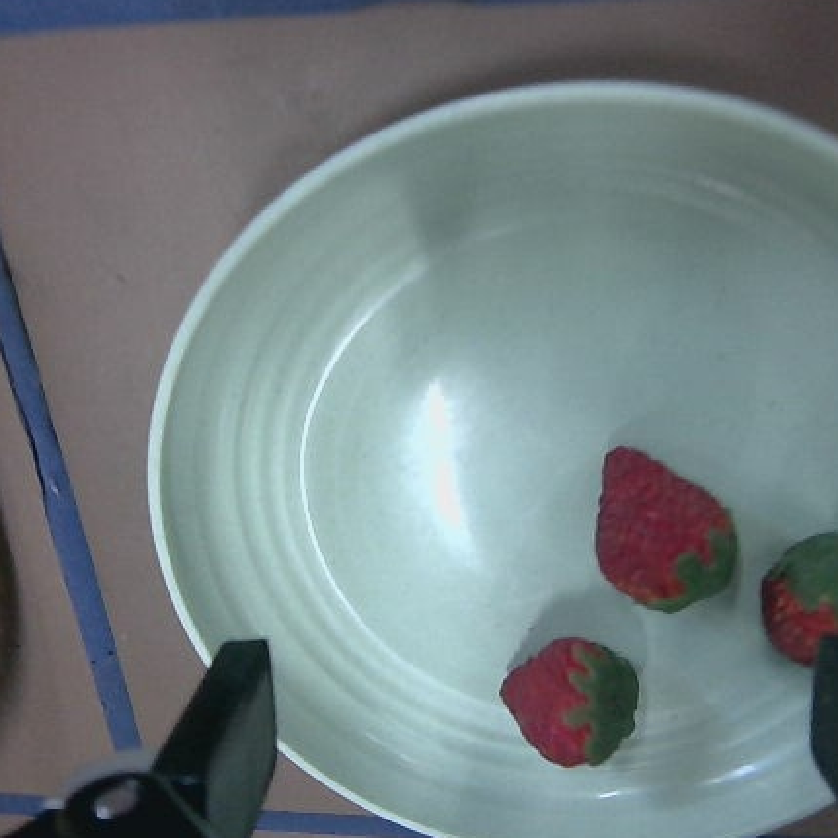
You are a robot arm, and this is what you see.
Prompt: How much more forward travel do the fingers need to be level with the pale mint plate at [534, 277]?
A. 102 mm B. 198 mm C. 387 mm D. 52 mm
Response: D

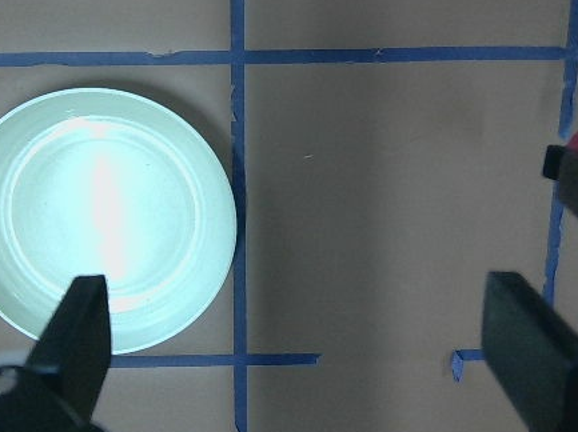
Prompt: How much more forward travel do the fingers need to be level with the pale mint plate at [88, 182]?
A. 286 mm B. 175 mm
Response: A

